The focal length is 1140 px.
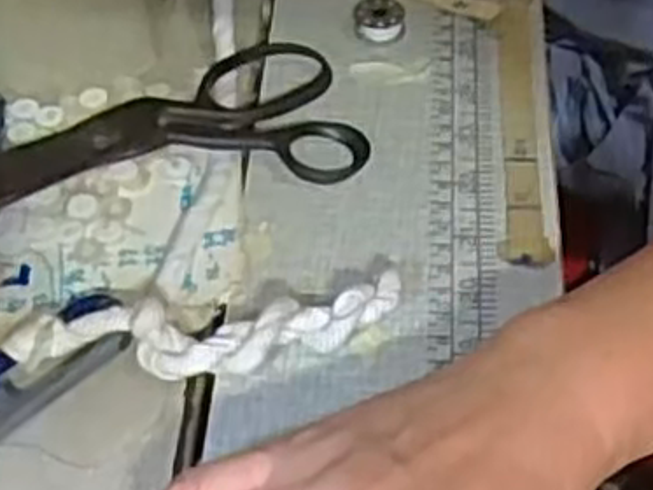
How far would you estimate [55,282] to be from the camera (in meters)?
0.39

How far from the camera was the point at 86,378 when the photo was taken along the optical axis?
364 mm

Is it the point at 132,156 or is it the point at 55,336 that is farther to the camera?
the point at 132,156

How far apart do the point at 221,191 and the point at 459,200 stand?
84 millimetres

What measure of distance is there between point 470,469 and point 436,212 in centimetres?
13.9

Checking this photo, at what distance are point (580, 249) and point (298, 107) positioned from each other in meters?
0.25

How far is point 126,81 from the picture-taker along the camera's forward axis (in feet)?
1.49

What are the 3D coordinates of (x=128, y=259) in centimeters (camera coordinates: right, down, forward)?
(-6.6, 0.5, 39.8)

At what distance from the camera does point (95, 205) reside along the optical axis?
411mm

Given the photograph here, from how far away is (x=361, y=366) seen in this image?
36.7 centimetres

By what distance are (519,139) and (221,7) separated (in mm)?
129

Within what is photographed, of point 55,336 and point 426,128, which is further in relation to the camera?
point 426,128

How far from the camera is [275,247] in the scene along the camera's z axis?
1.308 ft

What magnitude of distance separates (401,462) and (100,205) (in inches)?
6.76

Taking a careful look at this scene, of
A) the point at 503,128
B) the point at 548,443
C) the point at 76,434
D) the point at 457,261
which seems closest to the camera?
the point at 548,443

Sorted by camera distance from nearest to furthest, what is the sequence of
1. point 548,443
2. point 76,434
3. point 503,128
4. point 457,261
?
point 548,443, point 76,434, point 457,261, point 503,128

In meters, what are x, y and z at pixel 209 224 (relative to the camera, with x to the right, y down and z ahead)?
(-0.040, -0.007, 0.403)

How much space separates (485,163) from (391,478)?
6.81 inches

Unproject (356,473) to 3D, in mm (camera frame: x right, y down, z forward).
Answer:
(7, 57, 285)

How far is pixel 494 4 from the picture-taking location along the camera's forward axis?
1.586 feet

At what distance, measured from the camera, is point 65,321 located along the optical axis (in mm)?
368

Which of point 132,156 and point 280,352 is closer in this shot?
point 280,352

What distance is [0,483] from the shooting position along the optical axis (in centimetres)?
34.5
